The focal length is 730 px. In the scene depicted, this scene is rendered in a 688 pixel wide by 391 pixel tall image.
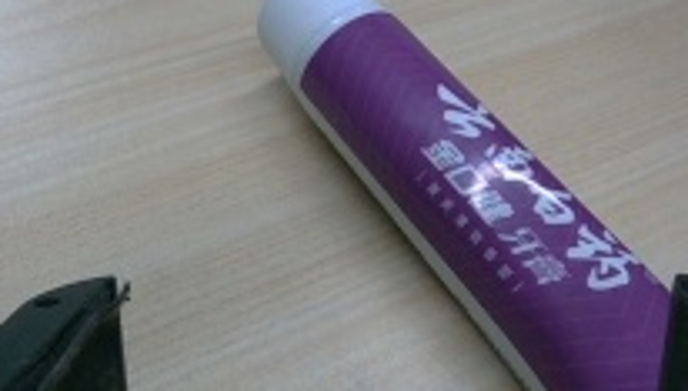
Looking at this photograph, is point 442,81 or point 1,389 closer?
point 1,389

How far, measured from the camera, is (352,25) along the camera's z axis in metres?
0.169

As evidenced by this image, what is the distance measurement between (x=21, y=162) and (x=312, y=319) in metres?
0.076

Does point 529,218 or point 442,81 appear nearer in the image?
point 529,218

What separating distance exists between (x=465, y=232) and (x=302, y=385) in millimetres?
44

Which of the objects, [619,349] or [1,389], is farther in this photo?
[619,349]

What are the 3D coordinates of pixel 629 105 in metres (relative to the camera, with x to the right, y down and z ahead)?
(0.079, -0.025, 0.206)

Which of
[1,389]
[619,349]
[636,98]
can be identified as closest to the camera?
[1,389]

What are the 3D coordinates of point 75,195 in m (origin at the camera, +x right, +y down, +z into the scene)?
(-0.060, 0.000, 0.160)

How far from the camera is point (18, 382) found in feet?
0.223

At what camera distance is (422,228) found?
0.151 m

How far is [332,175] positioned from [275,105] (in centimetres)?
2.7

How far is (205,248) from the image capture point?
15.5cm

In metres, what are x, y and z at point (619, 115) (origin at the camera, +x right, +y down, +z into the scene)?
(0.075, -0.022, 0.202)

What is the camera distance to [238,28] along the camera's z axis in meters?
0.206

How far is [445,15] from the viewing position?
0.729 ft

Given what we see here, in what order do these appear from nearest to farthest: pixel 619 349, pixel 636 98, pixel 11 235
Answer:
pixel 619 349 < pixel 11 235 < pixel 636 98

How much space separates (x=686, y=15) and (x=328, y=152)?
0.137 meters

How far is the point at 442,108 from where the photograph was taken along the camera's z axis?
15.5 centimetres

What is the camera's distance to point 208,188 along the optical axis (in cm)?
16.6

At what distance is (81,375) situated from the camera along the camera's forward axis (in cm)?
7.9

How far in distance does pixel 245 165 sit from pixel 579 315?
84mm

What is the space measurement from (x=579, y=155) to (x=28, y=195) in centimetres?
13.4
